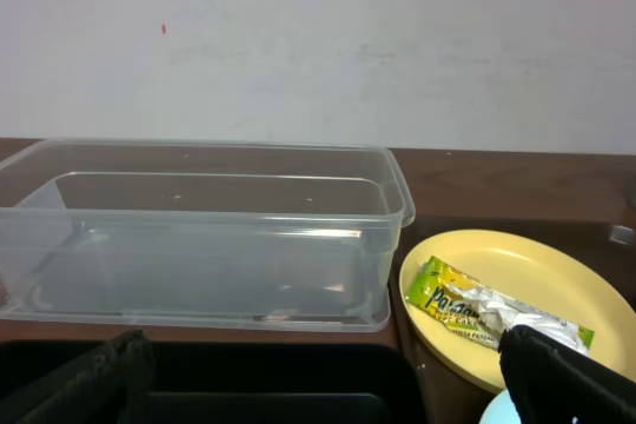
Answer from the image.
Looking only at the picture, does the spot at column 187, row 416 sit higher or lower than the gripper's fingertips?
lower
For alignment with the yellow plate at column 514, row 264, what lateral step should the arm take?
183 millimetres to the right
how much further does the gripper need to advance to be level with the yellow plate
237 millimetres
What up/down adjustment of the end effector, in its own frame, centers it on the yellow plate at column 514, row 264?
134 millimetres down
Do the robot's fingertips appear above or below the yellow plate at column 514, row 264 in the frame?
below
